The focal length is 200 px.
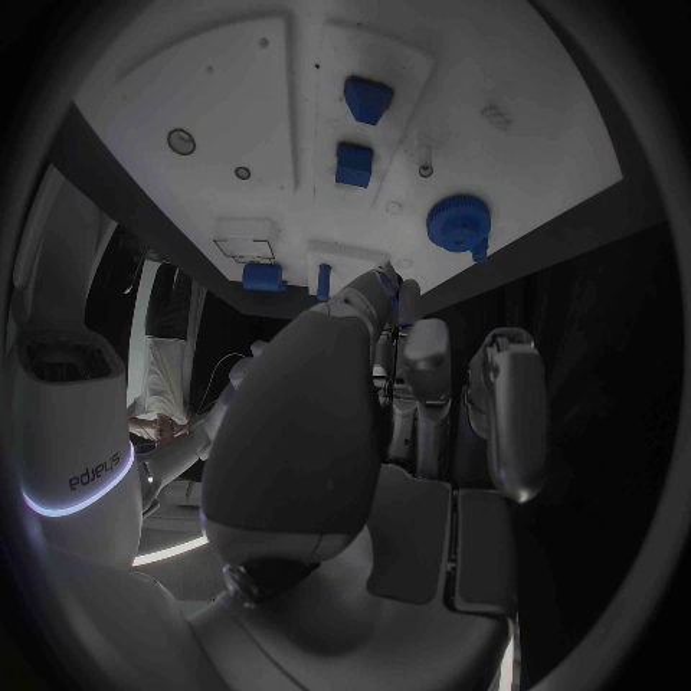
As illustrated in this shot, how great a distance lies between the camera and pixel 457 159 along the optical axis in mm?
96

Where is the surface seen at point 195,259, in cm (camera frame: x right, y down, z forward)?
(-26.4, -12.1, 26.3)

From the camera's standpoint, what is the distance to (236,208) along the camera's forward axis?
0.160 m

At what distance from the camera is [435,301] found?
14.79 inches

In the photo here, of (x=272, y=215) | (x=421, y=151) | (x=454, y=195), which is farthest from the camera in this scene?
(x=272, y=215)

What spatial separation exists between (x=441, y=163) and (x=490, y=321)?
0.979m

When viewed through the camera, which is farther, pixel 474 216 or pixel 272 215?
pixel 272 215

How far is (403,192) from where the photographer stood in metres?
0.136

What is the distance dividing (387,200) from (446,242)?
0.062m

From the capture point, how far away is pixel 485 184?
10.6 centimetres

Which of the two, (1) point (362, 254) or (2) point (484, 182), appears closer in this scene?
(2) point (484, 182)

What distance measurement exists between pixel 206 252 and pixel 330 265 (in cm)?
19.5

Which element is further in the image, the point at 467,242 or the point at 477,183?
the point at 467,242

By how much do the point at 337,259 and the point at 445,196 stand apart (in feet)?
0.451

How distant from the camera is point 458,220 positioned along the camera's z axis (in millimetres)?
133

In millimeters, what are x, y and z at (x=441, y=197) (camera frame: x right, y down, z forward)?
(78, -99, 132)

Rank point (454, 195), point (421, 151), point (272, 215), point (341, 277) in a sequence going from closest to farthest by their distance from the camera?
point (421, 151) → point (454, 195) → point (272, 215) → point (341, 277)

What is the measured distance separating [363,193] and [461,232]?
86mm

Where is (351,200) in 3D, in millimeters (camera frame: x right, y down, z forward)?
(4, -98, 144)

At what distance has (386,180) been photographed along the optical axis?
0.417 ft

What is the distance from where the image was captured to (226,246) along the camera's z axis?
189mm

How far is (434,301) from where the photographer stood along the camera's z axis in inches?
14.82

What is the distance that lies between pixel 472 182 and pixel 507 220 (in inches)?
2.22
